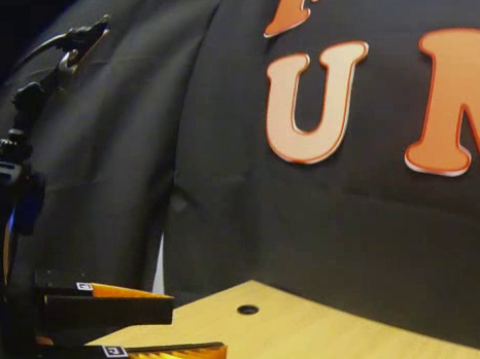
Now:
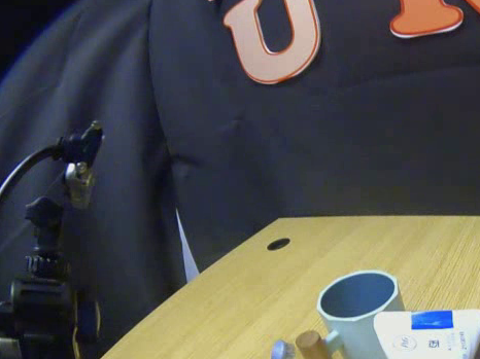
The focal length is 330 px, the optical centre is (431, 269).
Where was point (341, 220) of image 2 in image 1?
[307, 304]
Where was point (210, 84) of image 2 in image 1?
[233, 135]
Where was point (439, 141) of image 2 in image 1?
[412, 266]
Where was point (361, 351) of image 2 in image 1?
out of view
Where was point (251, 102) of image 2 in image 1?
[262, 165]
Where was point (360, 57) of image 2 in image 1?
[370, 169]
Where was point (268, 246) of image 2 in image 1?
[237, 308]
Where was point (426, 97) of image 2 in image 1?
[414, 227]
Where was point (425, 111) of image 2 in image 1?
[409, 239]
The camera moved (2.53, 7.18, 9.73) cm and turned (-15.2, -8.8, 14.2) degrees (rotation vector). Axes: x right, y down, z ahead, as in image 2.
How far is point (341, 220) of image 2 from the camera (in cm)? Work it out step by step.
Same point in image 1: (307, 304)
Lens distortion: too large to triangulate
Depth by eye ≈ 72.0 cm
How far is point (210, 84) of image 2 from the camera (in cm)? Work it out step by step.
Same point in image 1: (233, 135)
Lens distortion: too large to triangulate
Depth by eye ≈ 54.3 cm
